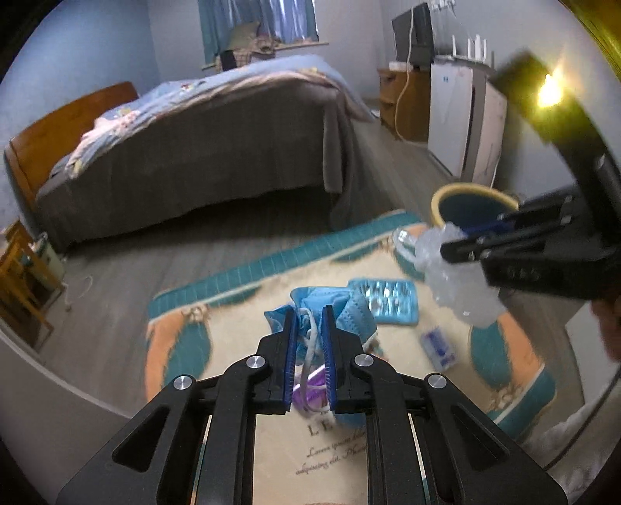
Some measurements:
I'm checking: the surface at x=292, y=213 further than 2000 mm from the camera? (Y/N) N
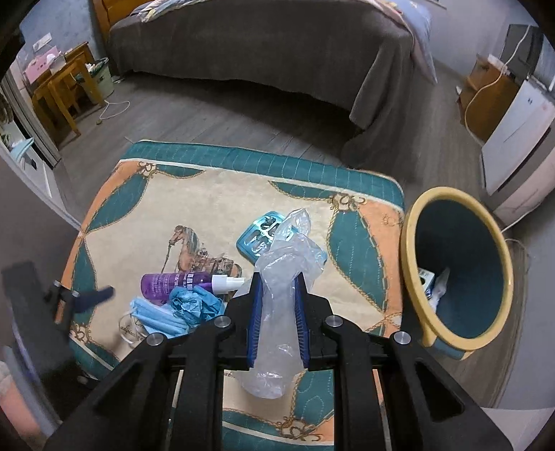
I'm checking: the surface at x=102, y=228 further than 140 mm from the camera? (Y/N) Y
